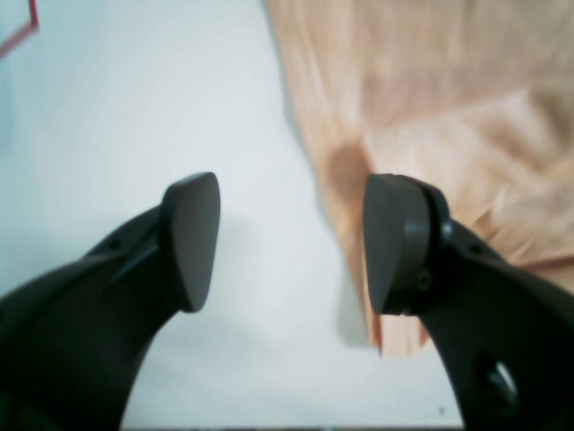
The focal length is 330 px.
[request] Does the point at (314, 26) lie farther from the camera than the point at (91, 177)?
a. Yes
b. No
[reply] b.
[request] Distance of the point at (281, 288) from the lens?
a. 2.4 in
b. 1.3 in
c. 4.6 in
d. 8.6 in
[reply] d.
[request] Depth ordering question: the point at (59, 101) in front of the point at (487, 146) relative to the camera?
a. No
b. Yes
[reply] a.
[request] Need the farther of the point at (397, 30) and the point at (81, 155) from the camera.
a. the point at (397, 30)
b. the point at (81, 155)
[reply] b.
[request] How far do you reckon the point at (487, 146) is from the point at (59, 101)?
a. 14.2 in
b. 30.7 in
[reply] a.
[request] How long would a straight line from the point at (281, 288) to the point at (397, 30) be?
a. 4.2 in
b. 2.6 in
c. 6.7 in
[reply] c.
